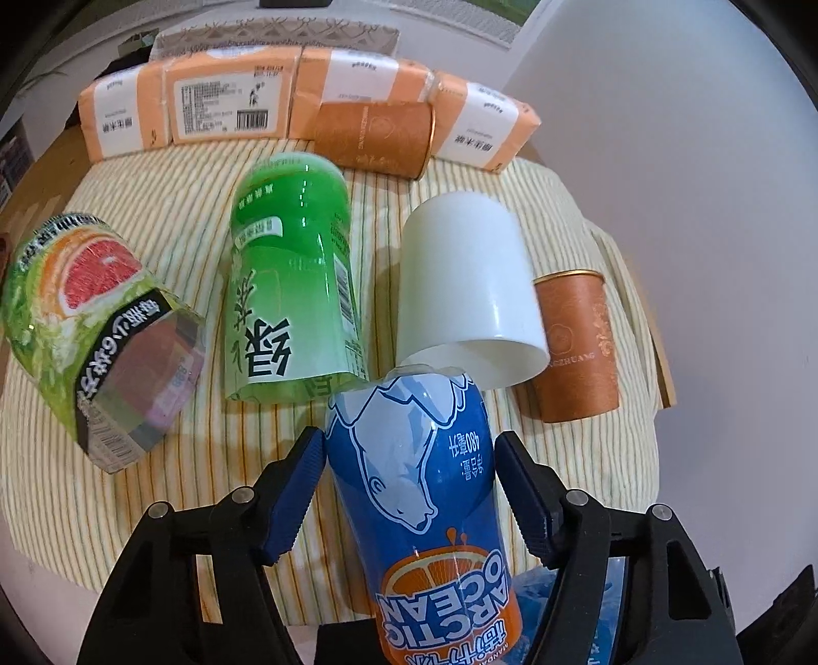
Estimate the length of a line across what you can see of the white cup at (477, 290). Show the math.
Actual span ≈ 6.9 cm
Edge pixels: (398, 286), (536, 293)
Span in the image = √((536 - 398)² + (293 - 286)²) = 138 px
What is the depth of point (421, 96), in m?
0.20
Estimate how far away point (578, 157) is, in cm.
88.1
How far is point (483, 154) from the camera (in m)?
0.27
